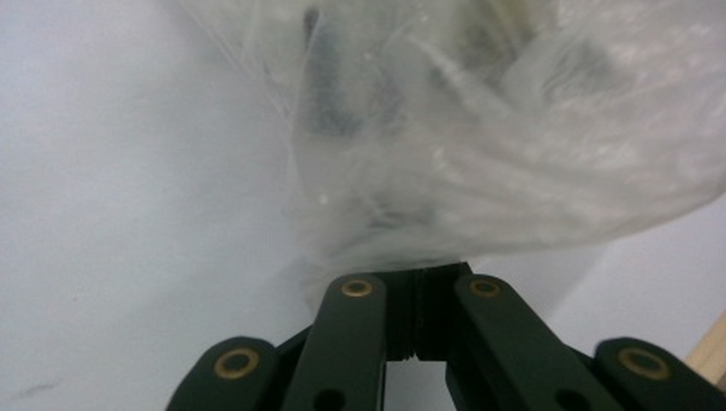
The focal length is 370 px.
Comparing how far the spot at [238, 136] and the spot at [425, 334] are from the camera, the farther is the spot at [238, 136].
The estimated depth of the spot at [511, 254] from the camera is ten centimetres.
Seen from the camera, the spot at [552, 226] lies at a depth of eleven centimetres.
